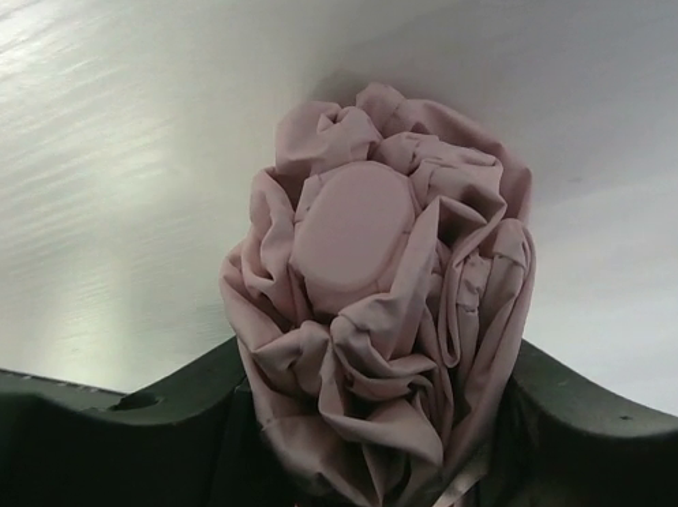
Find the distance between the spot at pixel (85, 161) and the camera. approx. 142 millimetres
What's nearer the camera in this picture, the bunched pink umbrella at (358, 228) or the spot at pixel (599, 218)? the bunched pink umbrella at (358, 228)
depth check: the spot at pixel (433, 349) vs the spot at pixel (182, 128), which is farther the spot at pixel (182, 128)
